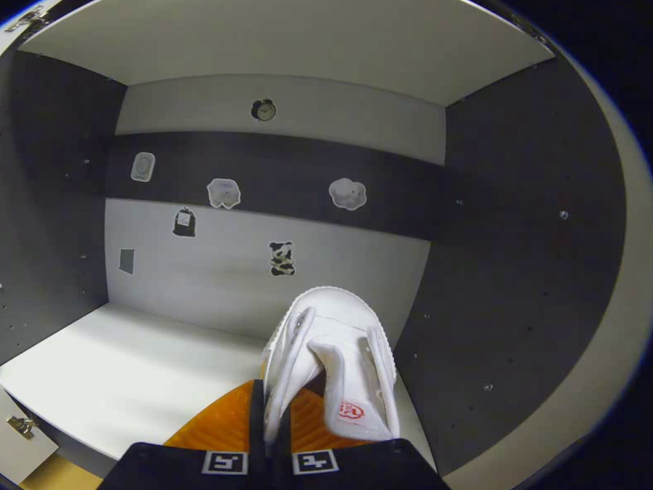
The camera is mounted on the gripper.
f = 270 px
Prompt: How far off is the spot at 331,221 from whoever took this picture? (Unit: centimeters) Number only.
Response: 34.4

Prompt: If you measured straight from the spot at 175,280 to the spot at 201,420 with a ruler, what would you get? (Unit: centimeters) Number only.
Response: 31.7

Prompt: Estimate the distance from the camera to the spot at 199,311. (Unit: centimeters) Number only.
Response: 35.4

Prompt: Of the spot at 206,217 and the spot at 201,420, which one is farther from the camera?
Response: spot at 206,217

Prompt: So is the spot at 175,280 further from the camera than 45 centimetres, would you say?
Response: no

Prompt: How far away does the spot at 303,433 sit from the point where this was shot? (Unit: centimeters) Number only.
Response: 7.9

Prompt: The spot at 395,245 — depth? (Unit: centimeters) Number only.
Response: 35.6

